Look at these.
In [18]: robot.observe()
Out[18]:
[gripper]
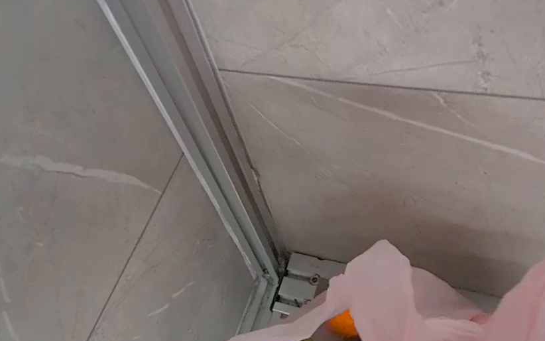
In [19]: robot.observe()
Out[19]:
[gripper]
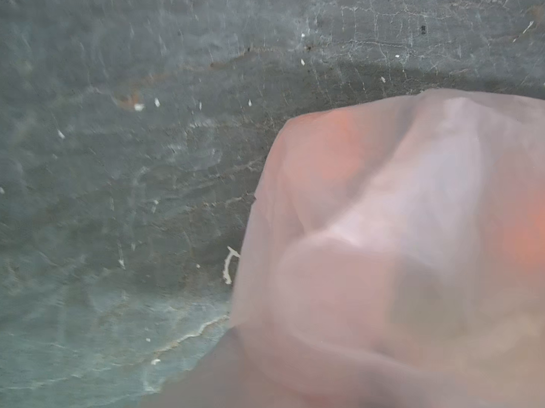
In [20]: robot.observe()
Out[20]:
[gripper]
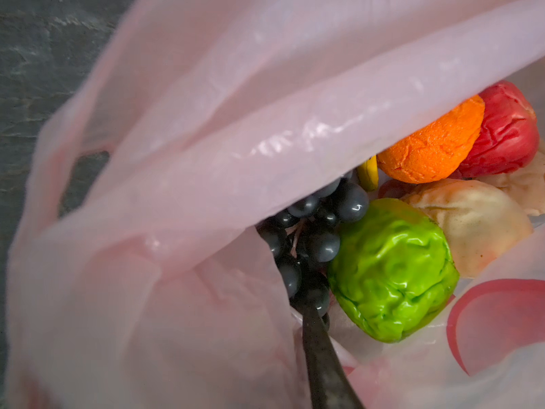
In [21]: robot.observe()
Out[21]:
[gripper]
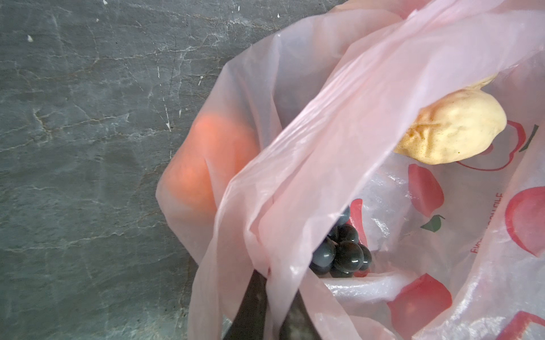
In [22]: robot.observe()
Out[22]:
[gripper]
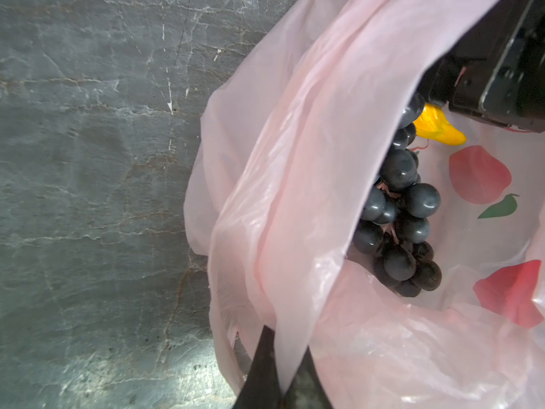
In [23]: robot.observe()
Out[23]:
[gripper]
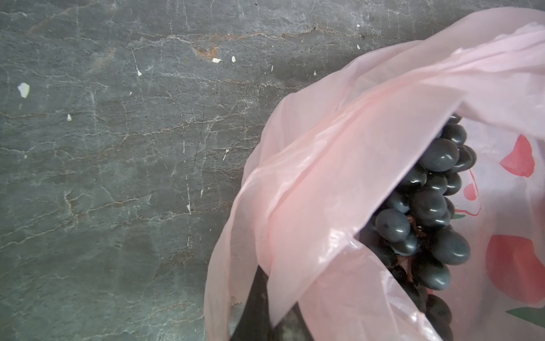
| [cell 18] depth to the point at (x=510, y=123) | 27.5 cm. |
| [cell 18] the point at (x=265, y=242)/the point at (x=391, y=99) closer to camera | The point at (x=391, y=99). |
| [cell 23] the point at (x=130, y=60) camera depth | 14.8 cm. |
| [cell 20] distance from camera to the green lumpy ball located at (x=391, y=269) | 10.4 cm. |
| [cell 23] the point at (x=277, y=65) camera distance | 16.9 cm. |
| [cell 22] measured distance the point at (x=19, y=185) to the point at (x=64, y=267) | 3.8 cm. |
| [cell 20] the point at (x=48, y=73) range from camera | 11.6 cm. |
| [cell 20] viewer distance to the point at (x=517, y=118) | 13.3 cm. |
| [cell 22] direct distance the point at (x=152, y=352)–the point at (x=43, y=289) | 5.4 cm. |
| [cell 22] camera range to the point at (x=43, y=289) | 10.6 cm. |
